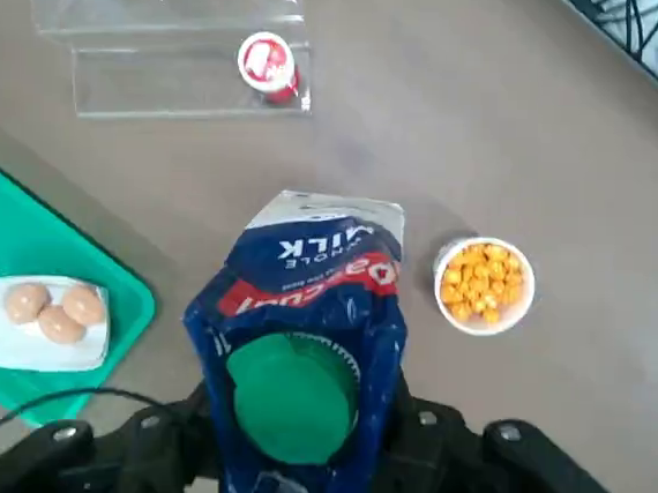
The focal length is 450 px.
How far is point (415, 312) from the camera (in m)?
0.599
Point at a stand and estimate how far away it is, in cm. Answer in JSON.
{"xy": [166, 31], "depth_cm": 55.3}
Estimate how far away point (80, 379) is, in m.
0.611
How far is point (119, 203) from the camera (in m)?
0.587
